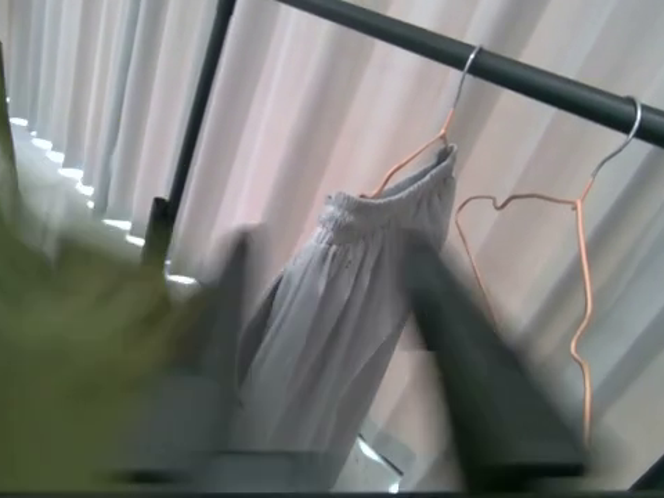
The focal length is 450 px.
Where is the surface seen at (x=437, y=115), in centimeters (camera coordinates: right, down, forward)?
(26.9, -34.3, 118.9)

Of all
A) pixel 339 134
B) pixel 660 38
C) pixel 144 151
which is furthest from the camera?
pixel 144 151

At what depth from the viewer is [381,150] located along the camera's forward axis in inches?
51.38

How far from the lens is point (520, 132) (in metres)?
1.086

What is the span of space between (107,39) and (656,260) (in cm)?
211.5

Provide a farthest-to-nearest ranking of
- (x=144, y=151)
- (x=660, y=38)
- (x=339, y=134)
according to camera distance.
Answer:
(x=144, y=151) → (x=339, y=134) → (x=660, y=38)

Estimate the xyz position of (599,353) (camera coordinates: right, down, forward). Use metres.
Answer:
(0.560, 0.220, 0.993)

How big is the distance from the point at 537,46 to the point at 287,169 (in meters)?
0.761

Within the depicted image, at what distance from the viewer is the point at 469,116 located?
45.22 inches

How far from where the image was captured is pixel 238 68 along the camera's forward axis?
159.2cm

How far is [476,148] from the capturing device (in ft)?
3.792

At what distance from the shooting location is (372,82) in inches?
51.71

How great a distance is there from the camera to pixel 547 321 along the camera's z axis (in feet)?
3.581

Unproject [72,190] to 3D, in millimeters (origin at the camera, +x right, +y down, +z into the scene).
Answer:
(-1301, -294, 2138)

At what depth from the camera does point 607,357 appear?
0.983m

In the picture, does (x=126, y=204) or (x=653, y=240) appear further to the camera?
(x=126, y=204)

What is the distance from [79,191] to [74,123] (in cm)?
36.1

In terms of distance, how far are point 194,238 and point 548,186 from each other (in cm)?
130.1

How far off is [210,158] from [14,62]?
1623 mm

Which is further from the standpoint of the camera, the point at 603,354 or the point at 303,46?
the point at 303,46

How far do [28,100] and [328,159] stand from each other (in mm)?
2031

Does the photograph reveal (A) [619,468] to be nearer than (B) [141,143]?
Yes

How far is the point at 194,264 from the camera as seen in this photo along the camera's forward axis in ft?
5.989
